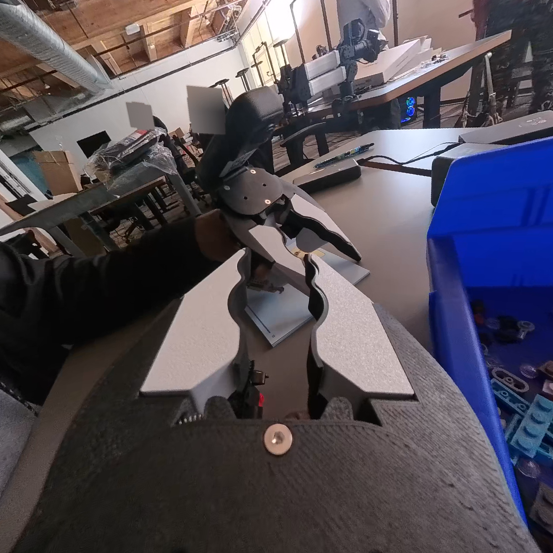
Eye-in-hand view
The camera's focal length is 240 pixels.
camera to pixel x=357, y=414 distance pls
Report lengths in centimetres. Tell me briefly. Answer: 6.7 cm, roughly.
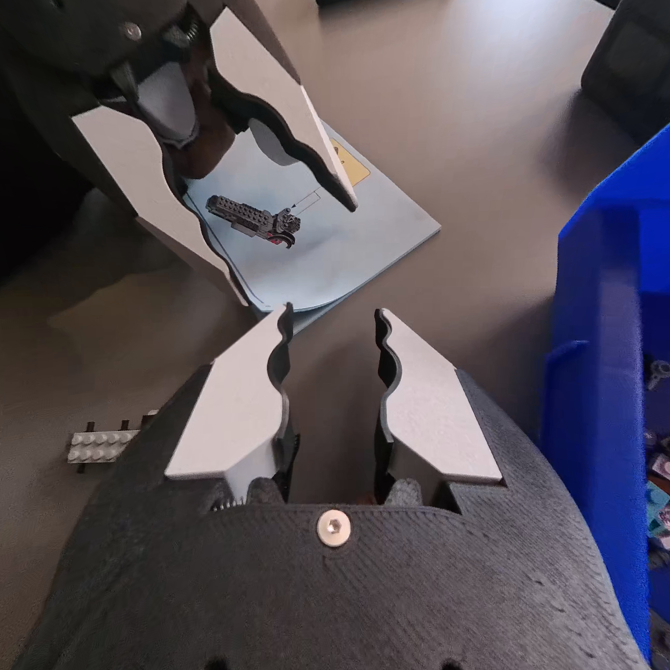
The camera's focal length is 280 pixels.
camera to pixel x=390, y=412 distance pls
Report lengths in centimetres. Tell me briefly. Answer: 7.8 cm, roughly.
